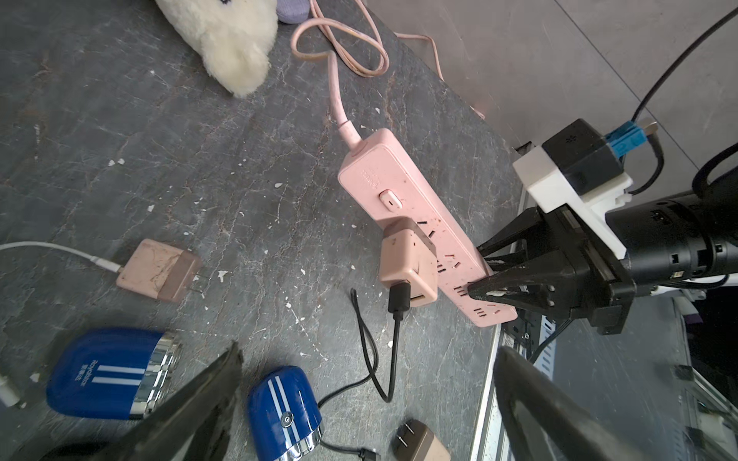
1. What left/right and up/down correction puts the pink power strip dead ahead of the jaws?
0.3 inches to the right and 1.4 inches up.
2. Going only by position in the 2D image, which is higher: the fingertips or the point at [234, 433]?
The fingertips.
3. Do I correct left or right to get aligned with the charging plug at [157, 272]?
Left.
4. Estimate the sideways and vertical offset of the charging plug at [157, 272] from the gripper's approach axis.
6.9 inches to the left and 1.8 inches down.
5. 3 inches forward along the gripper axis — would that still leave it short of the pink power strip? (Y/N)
Y.
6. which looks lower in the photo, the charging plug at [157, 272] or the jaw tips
The jaw tips.
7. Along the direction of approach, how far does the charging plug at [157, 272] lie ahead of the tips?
4.4 inches.
